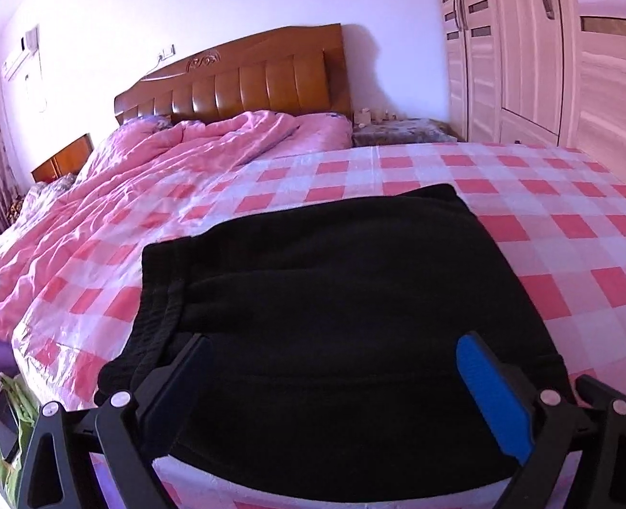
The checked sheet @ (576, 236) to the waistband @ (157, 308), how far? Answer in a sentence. Measured in 3D, the distance from the checked sheet @ (576, 236) to the waistband @ (157, 308) is 45.4 centimeters.
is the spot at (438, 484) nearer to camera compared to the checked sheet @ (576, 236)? yes
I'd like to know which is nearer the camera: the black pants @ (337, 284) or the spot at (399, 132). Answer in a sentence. Between the spot at (399, 132) and the black pants @ (337, 284), the nearer to the camera turns out to be the black pants @ (337, 284).
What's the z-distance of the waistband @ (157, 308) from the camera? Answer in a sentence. The camera depth at the waistband @ (157, 308) is 20.7 centimeters.
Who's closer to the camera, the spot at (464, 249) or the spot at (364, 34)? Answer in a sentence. Comparing the spot at (464, 249) and the spot at (364, 34), the smaller distance from the camera belongs to the spot at (464, 249).
